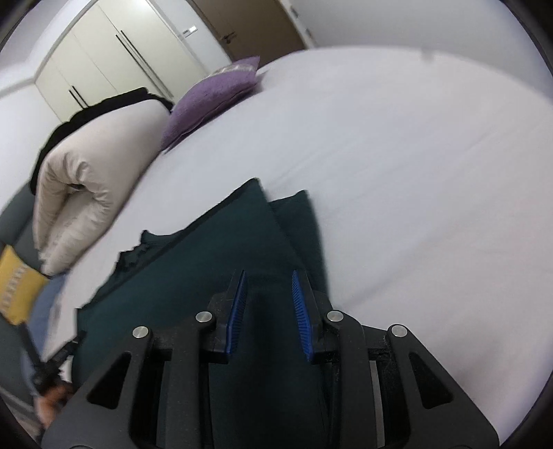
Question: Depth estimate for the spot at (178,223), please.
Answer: 29.4 centimetres

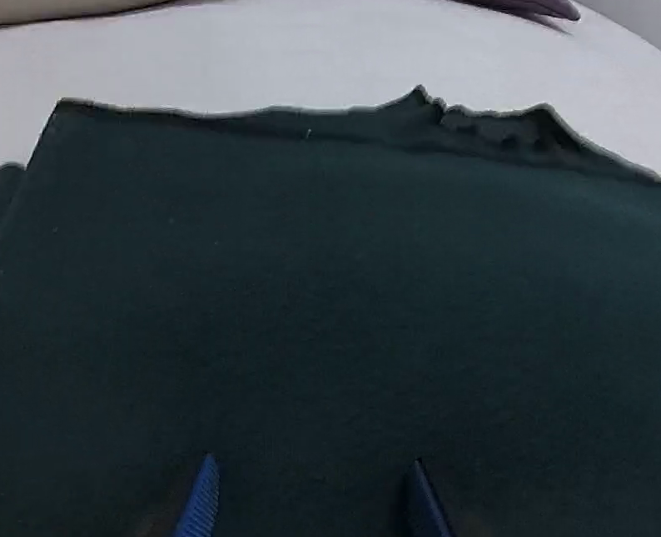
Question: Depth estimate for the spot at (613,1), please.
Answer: 182.7 centimetres

